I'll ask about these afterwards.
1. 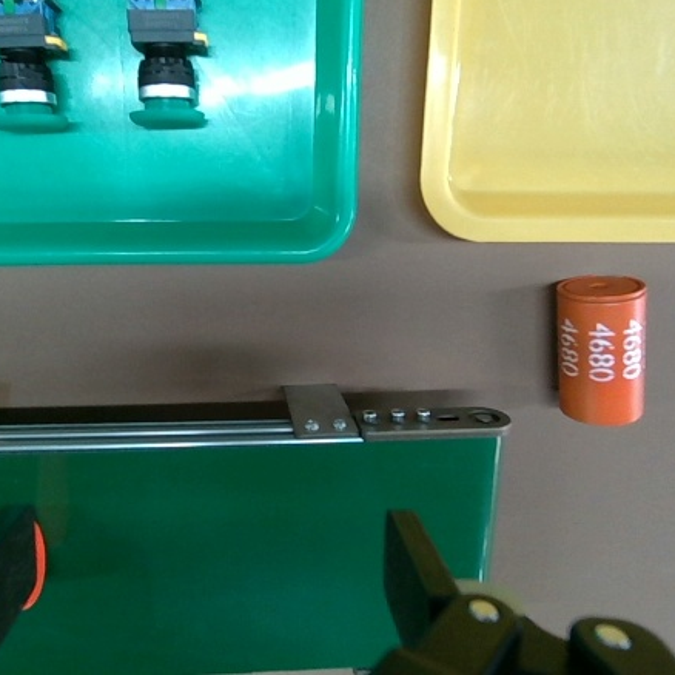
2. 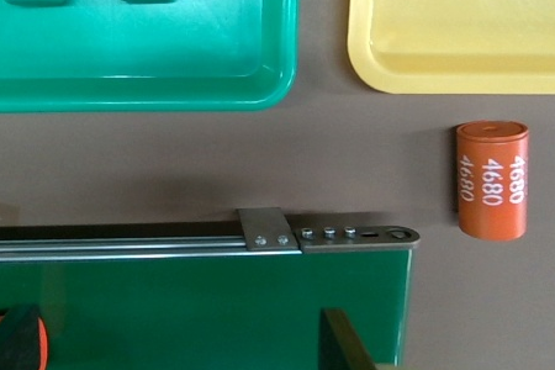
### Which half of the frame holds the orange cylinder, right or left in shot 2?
right

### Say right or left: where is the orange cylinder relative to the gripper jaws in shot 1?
right

